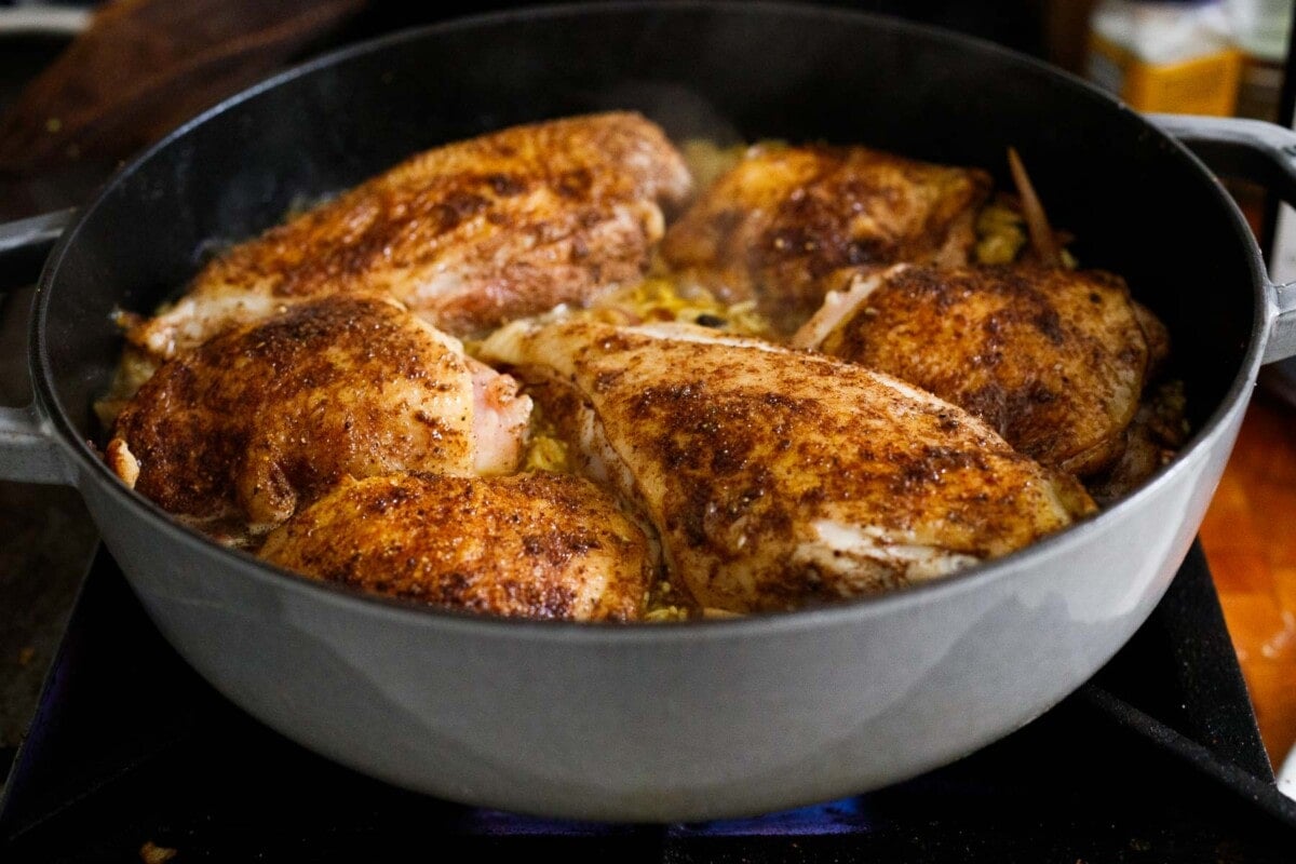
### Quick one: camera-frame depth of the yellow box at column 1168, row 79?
The yellow box at column 1168, row 79 sits about 71.6 centimetres away.

